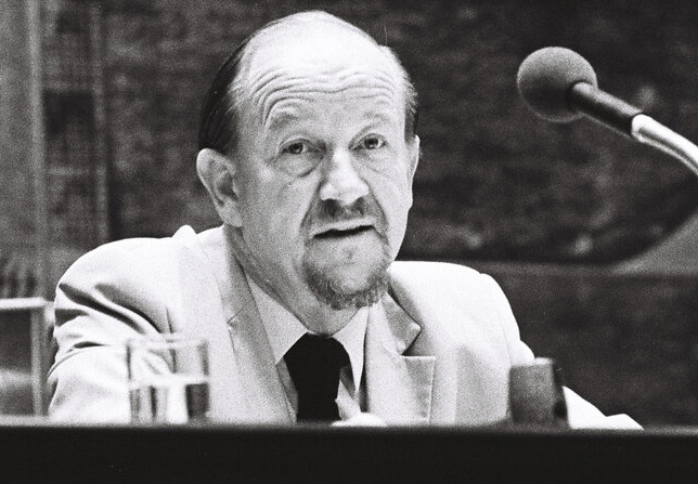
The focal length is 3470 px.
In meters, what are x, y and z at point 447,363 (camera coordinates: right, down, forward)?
(0.12, 0.15, 4.35)

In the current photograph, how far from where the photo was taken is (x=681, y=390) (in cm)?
723

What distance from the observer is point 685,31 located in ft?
24.2

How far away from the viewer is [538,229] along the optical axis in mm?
7033

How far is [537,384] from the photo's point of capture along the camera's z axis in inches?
115

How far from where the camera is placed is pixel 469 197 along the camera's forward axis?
695cm

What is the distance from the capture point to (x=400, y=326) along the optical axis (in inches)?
175

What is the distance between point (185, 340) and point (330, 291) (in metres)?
1.26

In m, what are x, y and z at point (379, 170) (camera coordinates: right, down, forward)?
(0.04, -0.09, 4.43)

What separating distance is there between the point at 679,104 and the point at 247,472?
4.85 m

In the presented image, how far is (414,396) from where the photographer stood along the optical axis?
4.27 meters

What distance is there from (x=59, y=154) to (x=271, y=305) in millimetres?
2012

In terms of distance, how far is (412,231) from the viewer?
687cm

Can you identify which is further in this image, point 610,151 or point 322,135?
point 610,151

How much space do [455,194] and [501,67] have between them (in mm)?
295

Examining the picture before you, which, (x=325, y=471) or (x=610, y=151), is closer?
(x=325, y=471)

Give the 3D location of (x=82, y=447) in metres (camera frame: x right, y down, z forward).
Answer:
(-0.19, 0.15, 2.46)

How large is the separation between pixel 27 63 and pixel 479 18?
1.13m

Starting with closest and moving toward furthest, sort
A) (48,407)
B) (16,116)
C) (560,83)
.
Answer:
(48,407)
(560,83)
(16,116)

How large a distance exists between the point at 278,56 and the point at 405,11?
2.53 m

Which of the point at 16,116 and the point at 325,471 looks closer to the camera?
the point at 325,471

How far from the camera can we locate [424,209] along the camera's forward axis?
690 centimetres

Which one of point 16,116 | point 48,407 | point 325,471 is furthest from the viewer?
point 16,116
